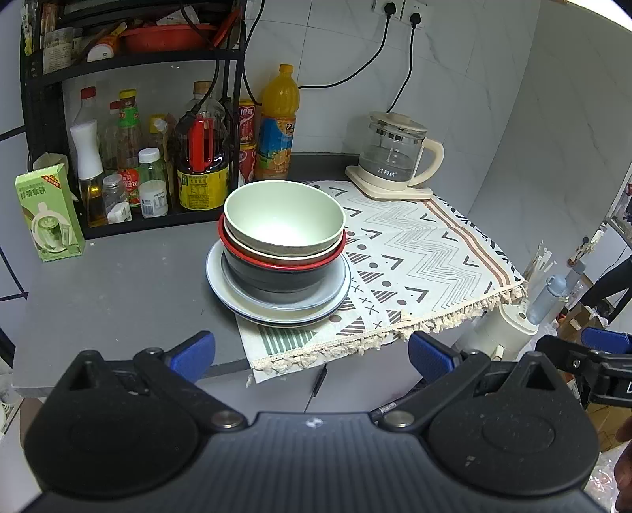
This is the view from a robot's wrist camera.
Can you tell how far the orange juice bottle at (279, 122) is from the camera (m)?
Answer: I'd say 0.592 m.
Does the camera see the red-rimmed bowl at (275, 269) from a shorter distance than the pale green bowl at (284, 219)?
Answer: yes
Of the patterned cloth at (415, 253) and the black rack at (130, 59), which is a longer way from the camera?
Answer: My answer is the patterned cloth.
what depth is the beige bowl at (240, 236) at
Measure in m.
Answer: Maybe 0.323 m.
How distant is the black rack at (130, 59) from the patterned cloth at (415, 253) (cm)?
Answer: The distance is about 63.8 cm.
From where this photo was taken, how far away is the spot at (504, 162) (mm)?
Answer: Depth: 1079 mm.
